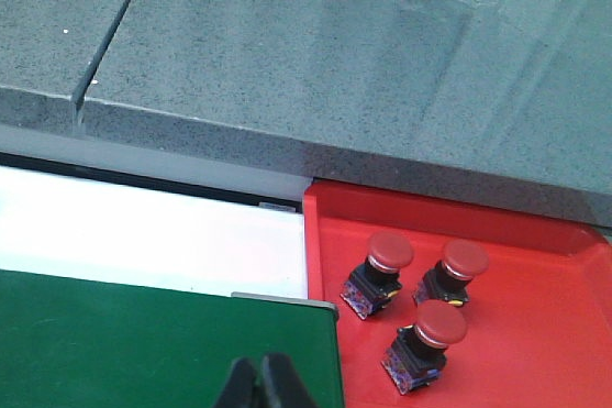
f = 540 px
The real width of the red button located at (390,250) is roughly 4 cm.
Between the red button located at (390,250) and the red tray located at (527,374), the distance is 17 cm.
